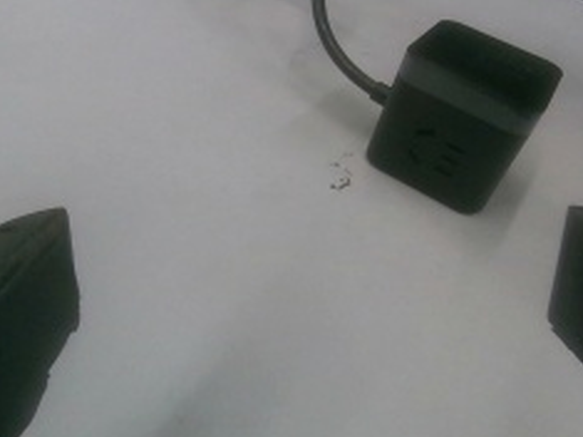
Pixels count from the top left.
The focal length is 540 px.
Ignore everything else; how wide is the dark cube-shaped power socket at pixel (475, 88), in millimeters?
56 millimeters.
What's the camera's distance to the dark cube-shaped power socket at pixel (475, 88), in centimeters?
21.0 centimeters.
